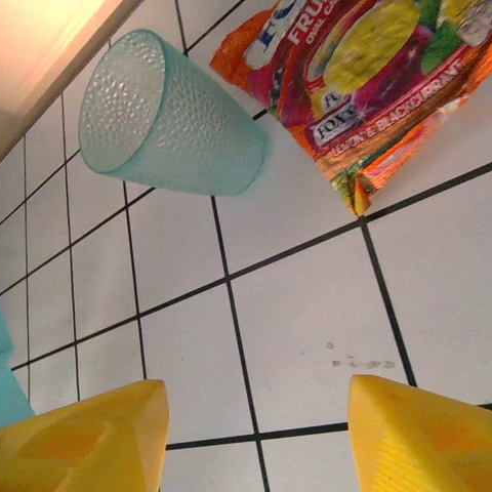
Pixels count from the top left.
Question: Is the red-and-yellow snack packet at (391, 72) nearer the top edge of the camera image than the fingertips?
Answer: Yes.

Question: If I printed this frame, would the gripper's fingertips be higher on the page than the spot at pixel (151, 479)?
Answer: Yes.

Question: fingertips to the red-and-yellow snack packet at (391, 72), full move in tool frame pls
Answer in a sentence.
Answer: In the gripper's own frame, the offset from the fingertips to the red-and-yellow snack packet at (391, 72) is 2.6 inches to the right, 2.5 inches up and 5.5 inches forward.

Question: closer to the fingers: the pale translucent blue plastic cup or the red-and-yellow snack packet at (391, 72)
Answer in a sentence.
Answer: The closer one is the pale translucent blue plastic cup.

